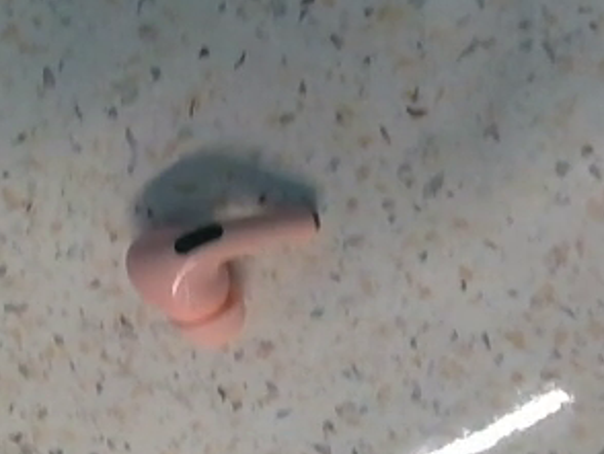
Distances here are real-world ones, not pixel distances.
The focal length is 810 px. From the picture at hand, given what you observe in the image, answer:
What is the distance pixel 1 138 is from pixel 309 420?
0.07m

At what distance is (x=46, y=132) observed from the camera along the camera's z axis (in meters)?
0.14

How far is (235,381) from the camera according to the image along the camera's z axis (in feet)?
0.49

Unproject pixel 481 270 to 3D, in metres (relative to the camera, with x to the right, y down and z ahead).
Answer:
(0.031, 0.007, 0.140)

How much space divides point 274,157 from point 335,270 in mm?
23

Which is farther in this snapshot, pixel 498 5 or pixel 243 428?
pixel 243 428

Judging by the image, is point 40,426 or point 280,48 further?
point 40,426

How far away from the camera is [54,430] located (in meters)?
0.15

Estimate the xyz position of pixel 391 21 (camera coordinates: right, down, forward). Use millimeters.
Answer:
(14, -33, 130)

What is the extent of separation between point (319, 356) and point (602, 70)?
6.7 centimetres

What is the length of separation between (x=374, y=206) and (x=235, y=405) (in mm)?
46

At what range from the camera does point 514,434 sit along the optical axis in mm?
149

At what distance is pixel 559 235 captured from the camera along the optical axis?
138mm

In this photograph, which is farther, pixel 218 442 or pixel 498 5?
pixel 218 442

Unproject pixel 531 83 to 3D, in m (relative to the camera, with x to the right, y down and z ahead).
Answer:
(0.037, -0.023, 0.132)

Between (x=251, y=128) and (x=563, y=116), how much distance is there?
0.05 metres

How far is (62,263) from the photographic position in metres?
0.14

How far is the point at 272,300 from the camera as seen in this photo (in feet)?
0.47

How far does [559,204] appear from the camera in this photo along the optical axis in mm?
137

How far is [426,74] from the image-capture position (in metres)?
0.13

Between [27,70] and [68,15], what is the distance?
0.01m
